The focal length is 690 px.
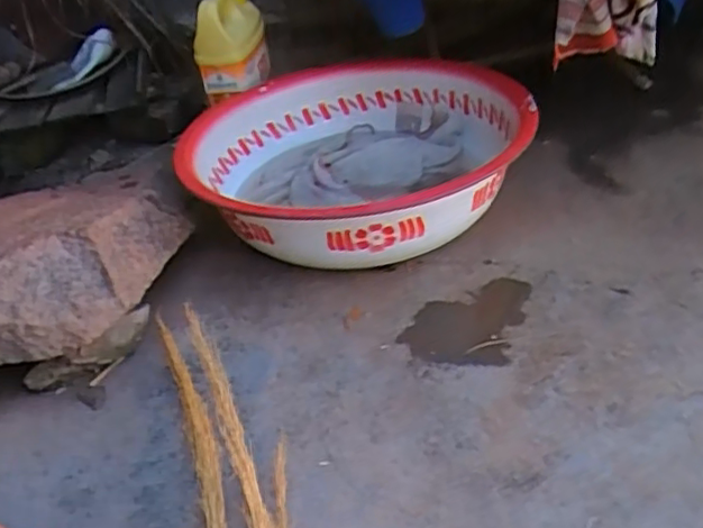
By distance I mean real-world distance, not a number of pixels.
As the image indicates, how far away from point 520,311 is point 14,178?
77.1cm

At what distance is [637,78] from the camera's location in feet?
3.457

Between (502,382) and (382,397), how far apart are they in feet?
0.341

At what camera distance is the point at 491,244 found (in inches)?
29.46

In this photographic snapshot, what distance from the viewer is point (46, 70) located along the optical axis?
41.21 inches

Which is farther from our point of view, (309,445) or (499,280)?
(499,280)

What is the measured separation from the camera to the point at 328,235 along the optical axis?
2.151ft

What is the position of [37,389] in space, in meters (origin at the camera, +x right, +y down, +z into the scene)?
(-0.293, 0.117, 0.643)

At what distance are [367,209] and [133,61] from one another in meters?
0.654

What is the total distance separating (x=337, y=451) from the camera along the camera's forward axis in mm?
552

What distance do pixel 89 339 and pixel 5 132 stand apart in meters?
0.592

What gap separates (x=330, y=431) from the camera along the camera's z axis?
0.567 metres

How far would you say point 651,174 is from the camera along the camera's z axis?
868mm

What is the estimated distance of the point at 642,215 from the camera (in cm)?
78.9

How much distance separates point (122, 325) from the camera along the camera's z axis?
656mm

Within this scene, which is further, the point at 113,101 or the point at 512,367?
the point at 113,101

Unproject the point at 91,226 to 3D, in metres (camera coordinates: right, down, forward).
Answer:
(-0.250, -0.036, 0.663)

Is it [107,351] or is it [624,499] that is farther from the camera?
[107,351]

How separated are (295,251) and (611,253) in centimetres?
33.0

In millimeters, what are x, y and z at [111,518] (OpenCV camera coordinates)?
(-183, 194, 526)

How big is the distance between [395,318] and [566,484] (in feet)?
0.765

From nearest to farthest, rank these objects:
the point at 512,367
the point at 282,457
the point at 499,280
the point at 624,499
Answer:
the point at 624,499, the point at 282,457, the point at 512,367, the point at 499,280

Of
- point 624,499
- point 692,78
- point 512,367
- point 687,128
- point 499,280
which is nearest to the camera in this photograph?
point 624,499
